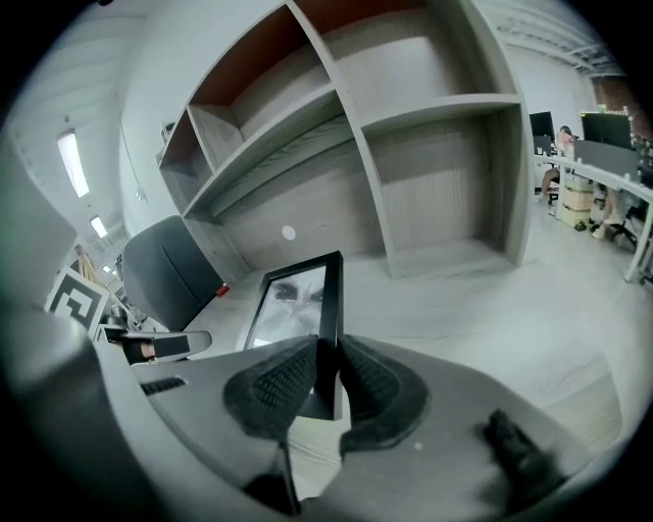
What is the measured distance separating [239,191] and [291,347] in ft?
1.65

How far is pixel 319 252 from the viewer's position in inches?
18.88

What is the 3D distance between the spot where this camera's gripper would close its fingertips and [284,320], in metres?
0.05

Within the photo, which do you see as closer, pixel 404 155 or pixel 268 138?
pixel 268 138

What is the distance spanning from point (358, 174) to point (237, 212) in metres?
0.44

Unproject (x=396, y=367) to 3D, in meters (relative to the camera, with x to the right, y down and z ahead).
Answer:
(0.031, 0.051, 0.061)

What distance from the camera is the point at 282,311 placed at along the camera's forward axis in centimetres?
14.8

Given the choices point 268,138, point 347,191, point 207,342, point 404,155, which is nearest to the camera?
point 207,342

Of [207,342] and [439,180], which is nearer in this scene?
[207,342]

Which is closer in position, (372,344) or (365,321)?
(372,344)

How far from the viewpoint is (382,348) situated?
0.08 m

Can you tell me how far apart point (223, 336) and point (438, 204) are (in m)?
0.60

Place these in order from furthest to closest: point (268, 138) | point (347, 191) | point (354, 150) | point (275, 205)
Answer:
point (275, 205)
point (347, 191)
point (354, 150)
point (268, 138)

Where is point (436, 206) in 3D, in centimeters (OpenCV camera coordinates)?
(23.7, -12.1, 29.3)

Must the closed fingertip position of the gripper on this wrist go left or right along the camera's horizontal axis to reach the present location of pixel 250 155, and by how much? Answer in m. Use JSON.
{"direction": "left", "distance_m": 0.161}

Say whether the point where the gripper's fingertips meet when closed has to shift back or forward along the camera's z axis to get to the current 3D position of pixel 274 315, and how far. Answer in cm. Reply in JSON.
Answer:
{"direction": "forward", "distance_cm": 4.1}

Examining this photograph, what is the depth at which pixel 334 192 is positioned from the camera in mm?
357

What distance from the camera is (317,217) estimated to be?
41.3 cm

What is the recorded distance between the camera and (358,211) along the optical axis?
0.37m

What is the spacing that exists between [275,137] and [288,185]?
149 mm

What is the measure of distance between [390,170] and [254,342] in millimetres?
373

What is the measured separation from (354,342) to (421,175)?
33.9 centimetres

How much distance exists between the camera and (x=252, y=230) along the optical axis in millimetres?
522

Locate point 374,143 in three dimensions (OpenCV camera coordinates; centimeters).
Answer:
(9.2, -24.1, 26.3)

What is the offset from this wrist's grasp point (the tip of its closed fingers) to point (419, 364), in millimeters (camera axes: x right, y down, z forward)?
(51, -2, -46)

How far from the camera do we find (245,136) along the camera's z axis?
32.3 centimetres

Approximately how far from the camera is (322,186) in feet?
1.17
